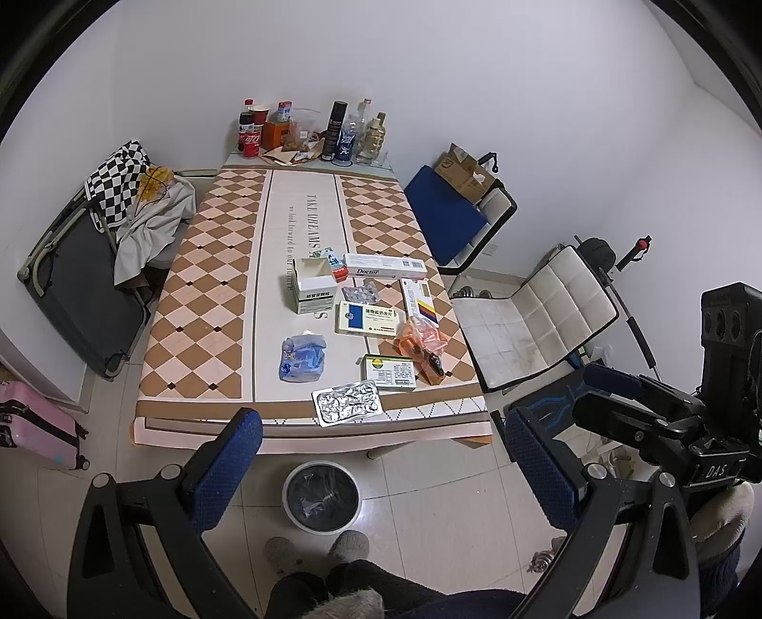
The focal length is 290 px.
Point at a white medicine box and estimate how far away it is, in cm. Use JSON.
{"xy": [313, 276], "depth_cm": 56.4}
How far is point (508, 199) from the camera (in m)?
1.119
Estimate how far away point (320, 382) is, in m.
0.515
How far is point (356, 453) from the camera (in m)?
1.123
